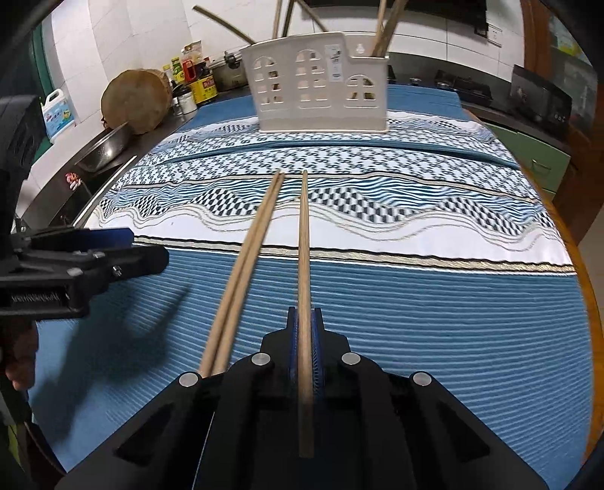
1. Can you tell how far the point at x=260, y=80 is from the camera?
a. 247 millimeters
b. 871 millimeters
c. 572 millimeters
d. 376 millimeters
a.
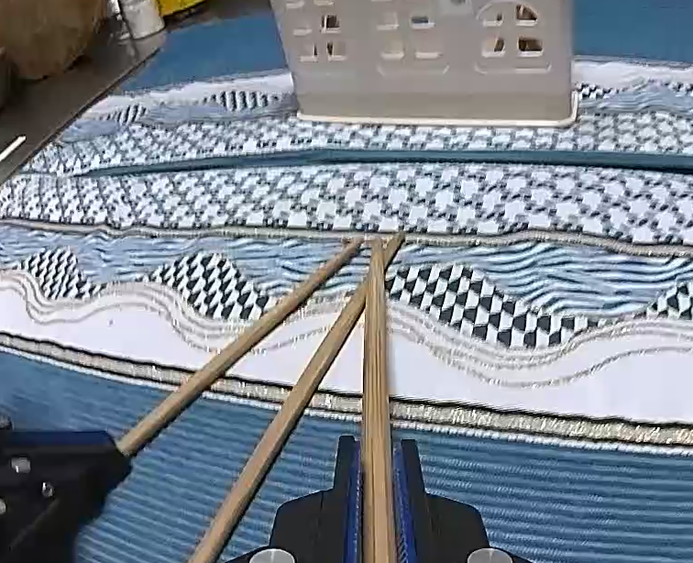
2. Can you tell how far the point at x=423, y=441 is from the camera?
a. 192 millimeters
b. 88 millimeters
a.
